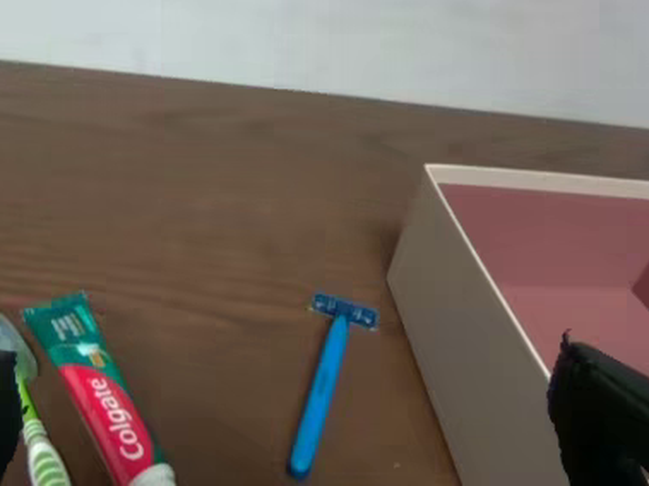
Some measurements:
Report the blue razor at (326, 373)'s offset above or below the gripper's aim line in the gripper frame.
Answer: 143 mm down
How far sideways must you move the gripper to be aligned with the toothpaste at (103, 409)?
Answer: 74 mm to the left
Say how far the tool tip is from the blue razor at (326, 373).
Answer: approximately 202 mm
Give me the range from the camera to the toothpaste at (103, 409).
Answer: approximately 241 mm
